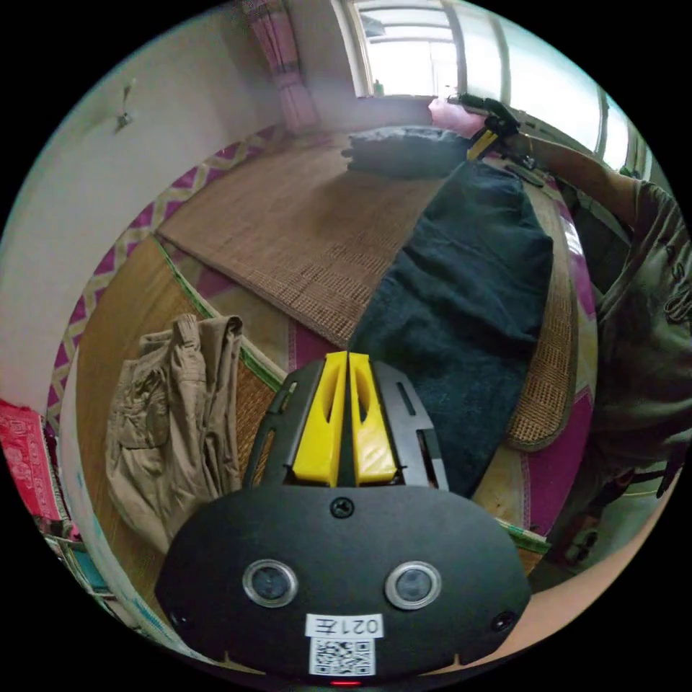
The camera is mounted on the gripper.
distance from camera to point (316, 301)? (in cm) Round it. about 38cm
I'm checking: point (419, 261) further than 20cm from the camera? yes
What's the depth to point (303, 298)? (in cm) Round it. about 38cm
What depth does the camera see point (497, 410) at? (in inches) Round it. about 9in
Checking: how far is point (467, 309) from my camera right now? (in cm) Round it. about 31cm
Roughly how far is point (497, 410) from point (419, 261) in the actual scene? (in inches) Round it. about 12in
